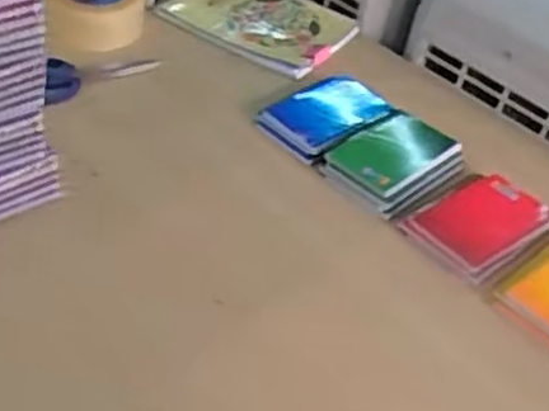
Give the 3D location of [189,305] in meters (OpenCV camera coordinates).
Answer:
(-0.076, 0.090, 0.756)

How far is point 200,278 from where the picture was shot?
0.780 metres

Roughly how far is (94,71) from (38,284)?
1.231 ft

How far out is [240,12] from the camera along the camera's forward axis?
1182 mm

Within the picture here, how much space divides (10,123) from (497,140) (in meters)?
0.619

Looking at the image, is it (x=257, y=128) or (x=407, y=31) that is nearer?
(x=257, y=128)

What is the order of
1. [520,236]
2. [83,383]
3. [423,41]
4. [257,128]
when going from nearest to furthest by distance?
[83,383]
[520,236]
[257,128]
[423,41]

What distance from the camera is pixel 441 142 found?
1008mm

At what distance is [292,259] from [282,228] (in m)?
0.044

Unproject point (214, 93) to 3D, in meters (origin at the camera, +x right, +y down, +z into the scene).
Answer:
(-0.075, -0.137, 1.041)

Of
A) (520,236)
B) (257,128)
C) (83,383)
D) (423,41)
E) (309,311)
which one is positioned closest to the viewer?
(83,383)

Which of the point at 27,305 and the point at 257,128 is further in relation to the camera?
the point at 257,128

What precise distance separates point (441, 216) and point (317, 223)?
132 millimetres

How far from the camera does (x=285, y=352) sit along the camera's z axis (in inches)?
29.13

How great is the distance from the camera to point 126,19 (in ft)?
3.496

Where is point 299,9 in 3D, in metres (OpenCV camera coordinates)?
(0.031, -0.271, 1.198)

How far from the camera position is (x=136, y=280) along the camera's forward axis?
766 millimetres

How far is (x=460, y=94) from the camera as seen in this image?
1135 millimetres

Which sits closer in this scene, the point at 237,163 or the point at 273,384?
the point at 273,384

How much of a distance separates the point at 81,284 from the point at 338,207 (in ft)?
0.943

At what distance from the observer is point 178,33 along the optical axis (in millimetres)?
1129

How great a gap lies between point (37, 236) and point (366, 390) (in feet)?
1.101

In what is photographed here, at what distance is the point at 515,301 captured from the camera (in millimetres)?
836
